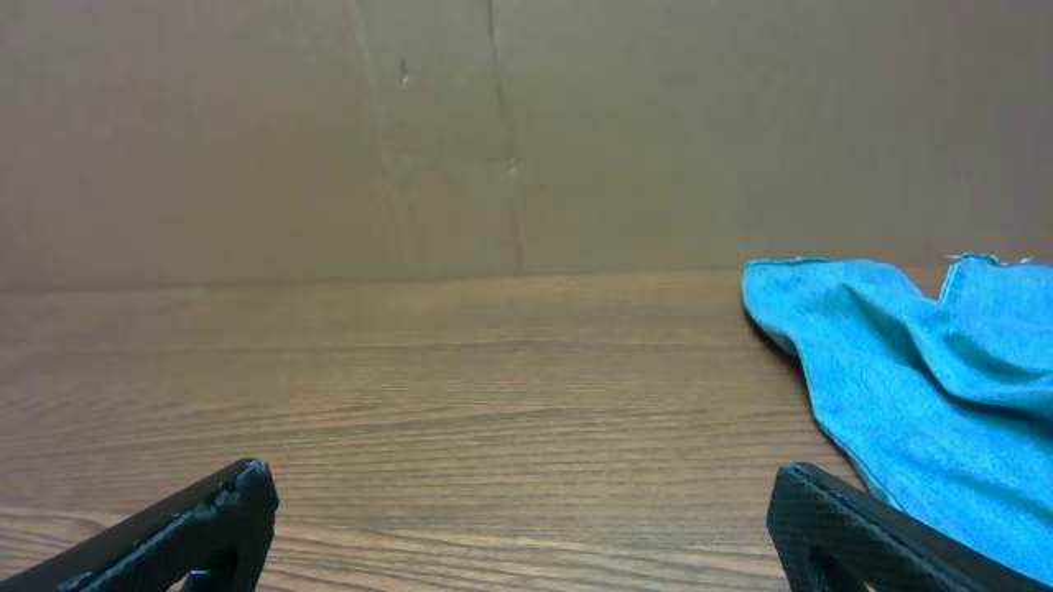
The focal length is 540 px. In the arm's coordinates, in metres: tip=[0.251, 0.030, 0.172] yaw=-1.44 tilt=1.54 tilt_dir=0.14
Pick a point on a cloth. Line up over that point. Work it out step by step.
Cloth: pixel (927, 369)
Going straight down, the gripper lands: below the image
Offset right in the image: about 0.258 m
Offset up in the image: about 0.233 m
Image right, in the arm's axes = (cos(yaw), sin(yaw)) = (cos(-1.44), sin(-1.44)) = (0.130, -0.991)
Image up, in the arm's axes = (-sin(yaw), cos(yaw)) = (0.991, 0.130)
Move = offset right * image right + offset up * image up = 0.258 * (0.130, -0.991) + 0.233 * (0.991, 0.130) = (0.264, -0.225) m
Goal = tip + move = (0.251, 0.030) + (0.264, -0.225) = (0.515, -0.195) m
Length of the move = sqrt(0.264^2 + (-0.225)^2) = 0.347 m
Already lined up (within 0.02 m)? 0.347 >= 0.02, so no
